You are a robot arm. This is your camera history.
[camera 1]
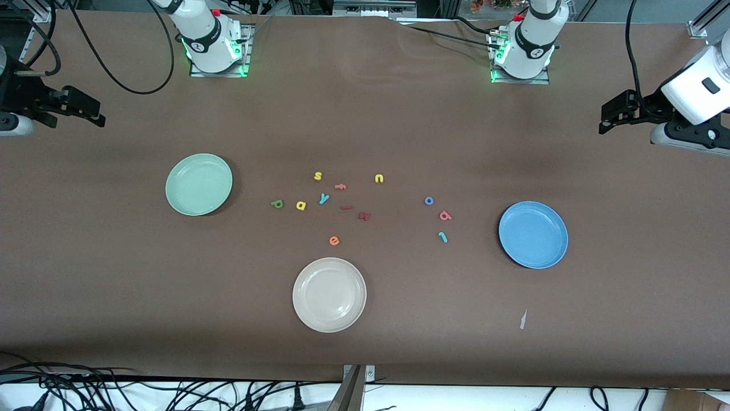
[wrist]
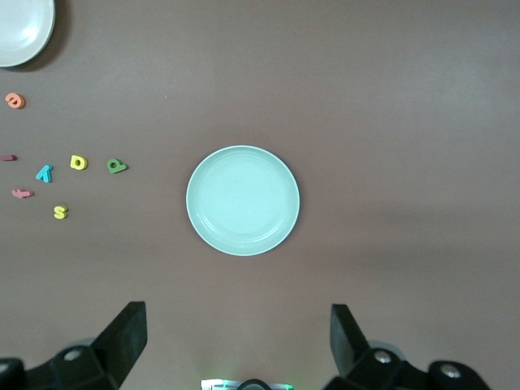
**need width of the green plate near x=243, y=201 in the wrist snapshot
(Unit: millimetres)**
Roughly 200 millimetres.

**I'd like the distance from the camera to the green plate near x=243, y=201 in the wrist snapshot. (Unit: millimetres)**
Roughly 572 millimetres.

